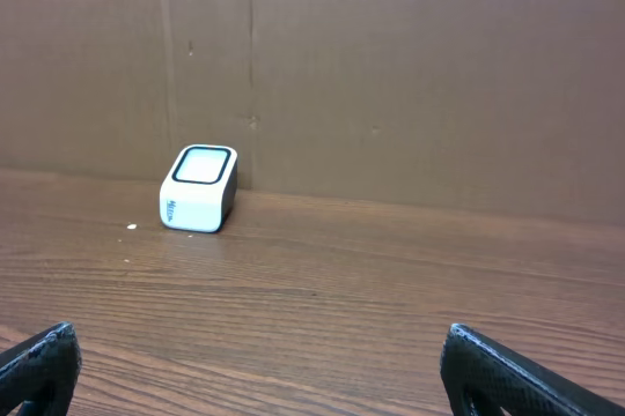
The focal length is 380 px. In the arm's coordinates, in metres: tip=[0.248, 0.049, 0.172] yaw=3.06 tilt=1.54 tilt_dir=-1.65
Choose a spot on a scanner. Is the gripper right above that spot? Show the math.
Scanner: pixel (199, 188)
Spot straight below the gripper: below the image
Gap right in the image ≈ -0.083 m
Gap up in the image ≈ 0.396 m
Image right, in the arm's axes = (cos(yaw), sin(yaw)) = (cos(3.06), sin(3.06)) = (-0.997, 0.082)
Image up, in the arm's axes = (-sin(yaw), cos(yaw)) = (-0.082, -0.997)
Move = gap right × image right + gap up × image up = -0.083 × (-0.997, 0.082) + 0.396 × (-0.082, -0.997) = (0.050, -0.402) m
Goal = tip + move = (0.248, 0.049) + (0.050, -0.402) = (0.298, -0.353) m
Length of the move = √(0.050² + (-0.402)²) = 0.405 m
Lined up (within 0.02 m)? 0.405 ≥ 0.02, so no
